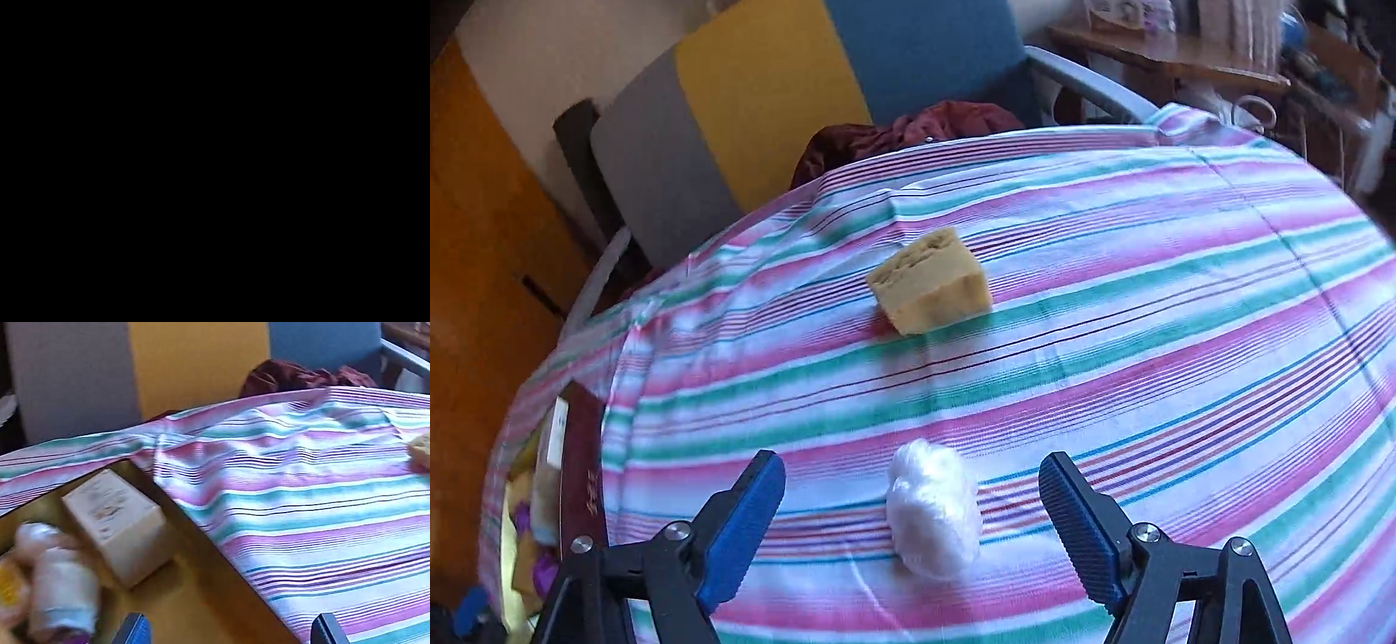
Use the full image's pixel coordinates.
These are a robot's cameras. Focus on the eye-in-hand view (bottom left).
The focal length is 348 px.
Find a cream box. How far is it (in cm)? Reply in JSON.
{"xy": [119, 525], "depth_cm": 24.0}
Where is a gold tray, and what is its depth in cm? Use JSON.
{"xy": [193, 630], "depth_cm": 24.2}
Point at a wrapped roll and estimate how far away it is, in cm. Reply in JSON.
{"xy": [63, 593], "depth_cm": 21.8}
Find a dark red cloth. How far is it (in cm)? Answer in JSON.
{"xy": [306, 376], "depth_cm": 66.1}
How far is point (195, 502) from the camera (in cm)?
36.5
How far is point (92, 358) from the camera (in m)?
0.816
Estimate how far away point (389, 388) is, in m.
1.232
